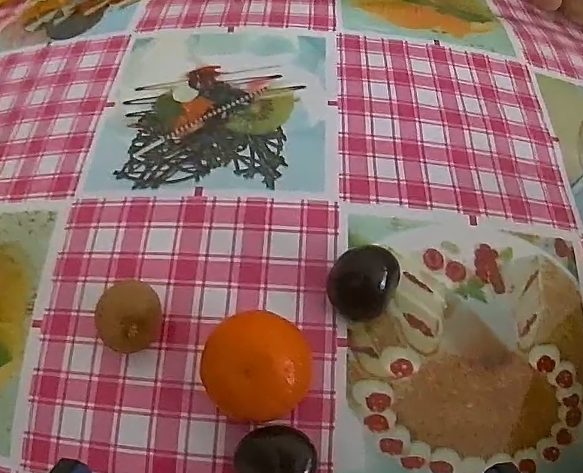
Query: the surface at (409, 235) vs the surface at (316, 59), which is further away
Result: The surface at (316, 59).
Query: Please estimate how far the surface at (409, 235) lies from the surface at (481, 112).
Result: About 9.6 centimeters.
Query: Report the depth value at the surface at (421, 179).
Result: About 20.9 centimeters.
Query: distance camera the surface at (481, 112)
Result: About 23.3 centimeters.
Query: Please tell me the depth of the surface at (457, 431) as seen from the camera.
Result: About 15.4 centimeters.
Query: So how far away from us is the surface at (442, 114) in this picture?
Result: About 23.0 centimeters.
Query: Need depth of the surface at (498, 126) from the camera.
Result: About 23.0 centimeters.
